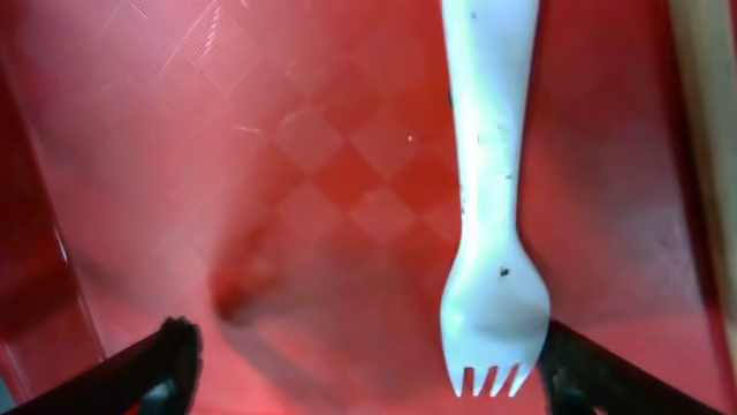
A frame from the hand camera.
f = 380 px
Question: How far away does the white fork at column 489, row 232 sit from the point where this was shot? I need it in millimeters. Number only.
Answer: 85

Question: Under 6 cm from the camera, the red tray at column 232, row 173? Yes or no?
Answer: No

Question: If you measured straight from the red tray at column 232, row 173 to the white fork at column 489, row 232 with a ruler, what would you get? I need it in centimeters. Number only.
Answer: 6.1

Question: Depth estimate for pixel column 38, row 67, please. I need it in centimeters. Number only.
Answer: 7.9

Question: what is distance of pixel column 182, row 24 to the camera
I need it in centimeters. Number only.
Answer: 7.5

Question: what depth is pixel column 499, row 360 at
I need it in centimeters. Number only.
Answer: 9.7

